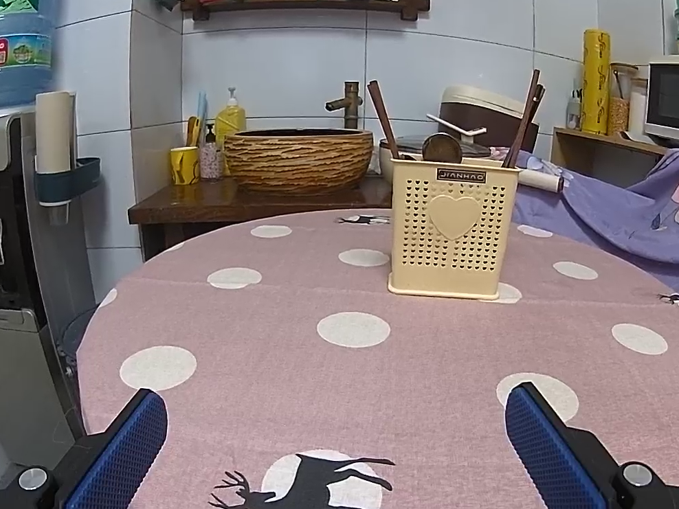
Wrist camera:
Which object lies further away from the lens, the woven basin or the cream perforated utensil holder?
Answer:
woven basin
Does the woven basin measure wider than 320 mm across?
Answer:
No
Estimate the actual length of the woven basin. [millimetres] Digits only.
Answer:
343
